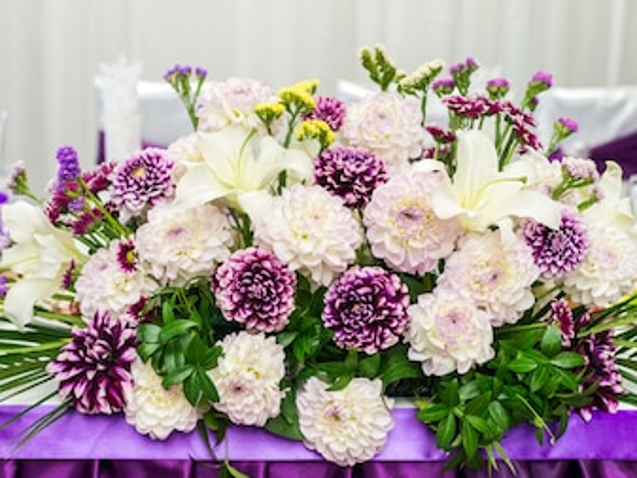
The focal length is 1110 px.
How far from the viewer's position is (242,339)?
0.93 metres

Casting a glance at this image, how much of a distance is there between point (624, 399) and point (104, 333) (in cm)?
49

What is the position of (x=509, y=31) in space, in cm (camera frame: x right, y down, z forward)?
(64, -69, 370)

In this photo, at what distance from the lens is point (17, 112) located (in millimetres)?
3619

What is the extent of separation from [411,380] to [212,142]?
0.97 ft

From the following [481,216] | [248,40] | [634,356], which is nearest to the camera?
[481,216]

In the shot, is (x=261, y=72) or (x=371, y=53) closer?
(x=371, y=53)

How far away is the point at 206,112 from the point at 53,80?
272 cm

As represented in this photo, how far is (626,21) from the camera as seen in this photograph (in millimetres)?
3775

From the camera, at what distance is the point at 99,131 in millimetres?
2625

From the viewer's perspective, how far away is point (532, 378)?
940 mm

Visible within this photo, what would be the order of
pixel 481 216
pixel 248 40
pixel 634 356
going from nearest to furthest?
1. pixel 481 216
2. pixel 634 356
3. pixel 248 40

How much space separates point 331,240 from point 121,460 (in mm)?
311

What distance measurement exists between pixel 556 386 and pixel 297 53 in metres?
2.83

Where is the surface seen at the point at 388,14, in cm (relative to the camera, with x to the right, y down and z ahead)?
(23, -74, 366)

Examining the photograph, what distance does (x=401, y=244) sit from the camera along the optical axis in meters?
0.94

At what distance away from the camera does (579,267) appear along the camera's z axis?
3.18 feet

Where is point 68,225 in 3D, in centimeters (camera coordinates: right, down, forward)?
(-23, -1, 104)

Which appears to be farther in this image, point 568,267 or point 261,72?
point 261,72

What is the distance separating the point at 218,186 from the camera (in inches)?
37.3

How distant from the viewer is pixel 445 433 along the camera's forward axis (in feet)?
3.09

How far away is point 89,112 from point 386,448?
283 centimetres

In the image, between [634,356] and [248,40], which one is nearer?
[634,356]
